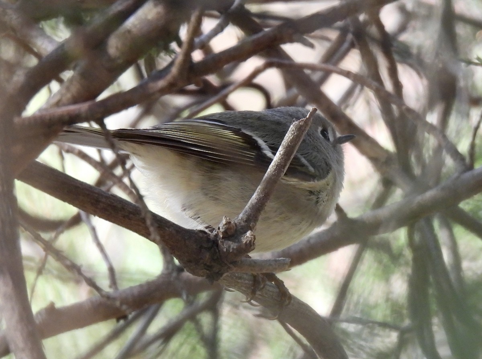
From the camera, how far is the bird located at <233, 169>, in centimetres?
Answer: 25.0cm
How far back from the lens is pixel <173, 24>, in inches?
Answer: 9.8in
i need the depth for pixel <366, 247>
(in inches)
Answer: 9.0in
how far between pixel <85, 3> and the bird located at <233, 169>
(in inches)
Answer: 2.7in
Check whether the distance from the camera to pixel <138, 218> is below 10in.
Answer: yes
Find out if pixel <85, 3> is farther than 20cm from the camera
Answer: yes
